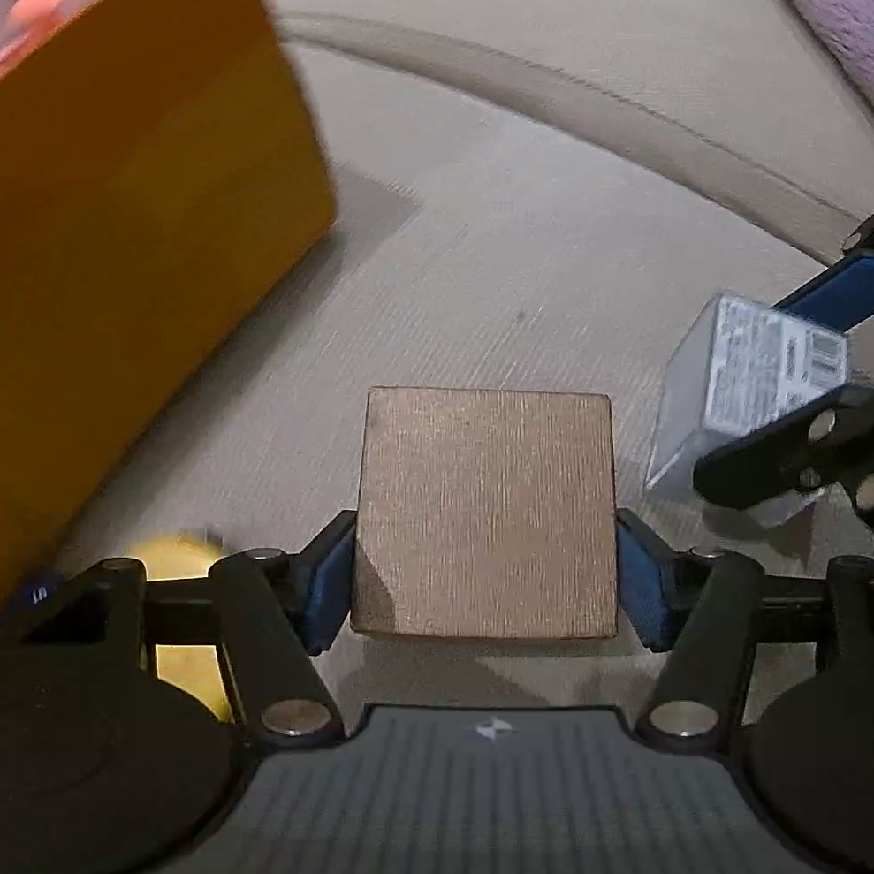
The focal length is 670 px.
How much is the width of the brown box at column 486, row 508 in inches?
About 2.1 inches.
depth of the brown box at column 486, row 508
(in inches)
About 5.2 inches.
